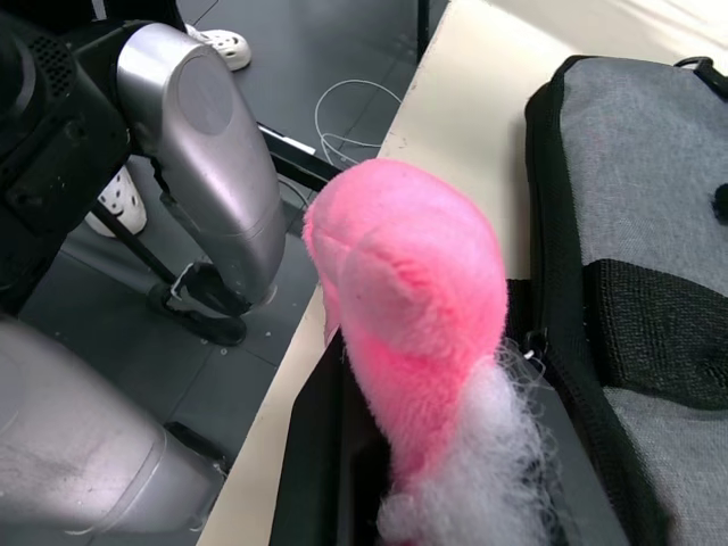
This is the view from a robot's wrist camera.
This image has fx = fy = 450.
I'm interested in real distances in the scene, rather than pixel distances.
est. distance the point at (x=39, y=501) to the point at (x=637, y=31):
0.46 meters
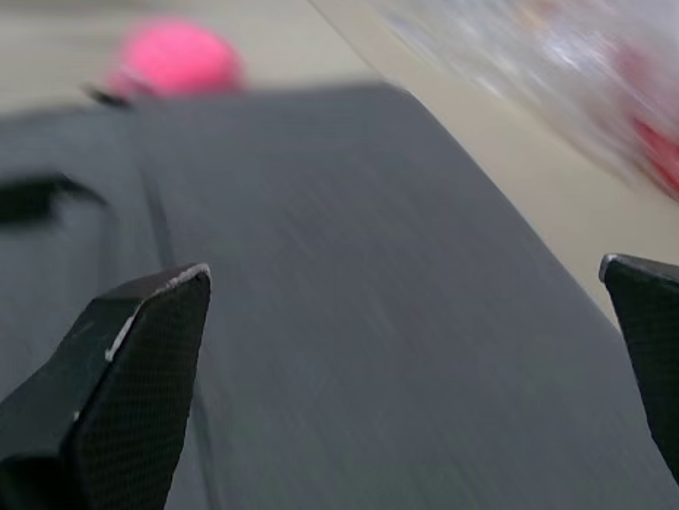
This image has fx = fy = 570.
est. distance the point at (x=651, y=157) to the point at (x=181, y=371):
0.44 meters
